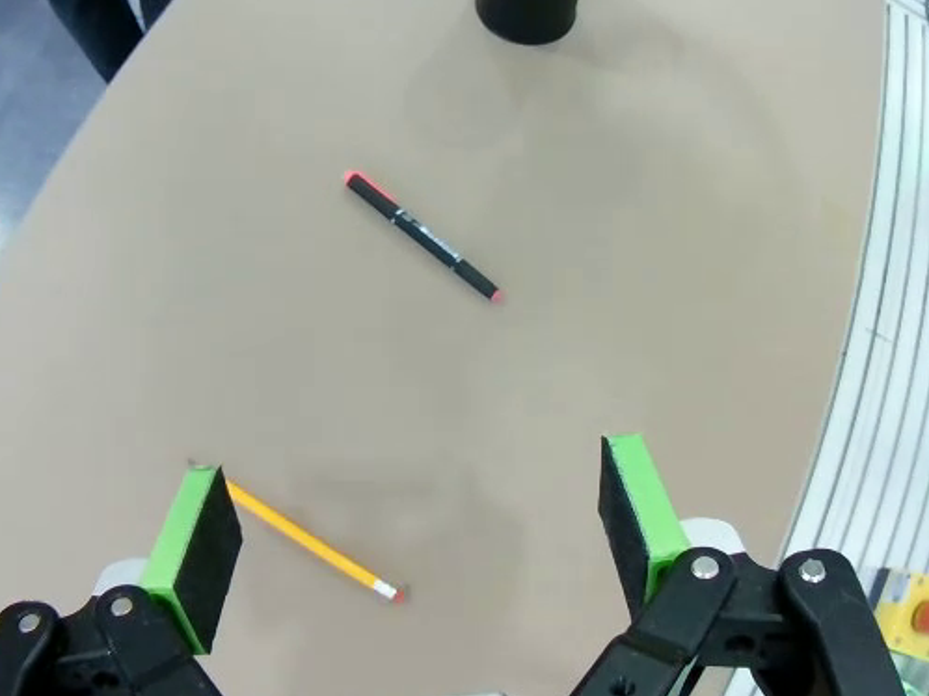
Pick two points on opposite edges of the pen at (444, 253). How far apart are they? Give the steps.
Actual size ≈ 13.7 cm
Endpoints: (347, 173), (500, 300)
Apparent size = √((500 − 347)² + (300 − 173)²) = 199 px
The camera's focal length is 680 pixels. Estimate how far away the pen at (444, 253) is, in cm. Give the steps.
Depth = focal length × actual size / apparent size = 680 × 13.7 / 199 = 46.8 cm
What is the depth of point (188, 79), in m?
0.51
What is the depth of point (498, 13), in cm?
48.6
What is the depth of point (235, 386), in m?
0.43
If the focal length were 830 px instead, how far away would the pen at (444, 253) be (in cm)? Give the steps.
Depth = focal length × actual size / apparent size = 830 × 13.7 / 199 = 57.1 cm
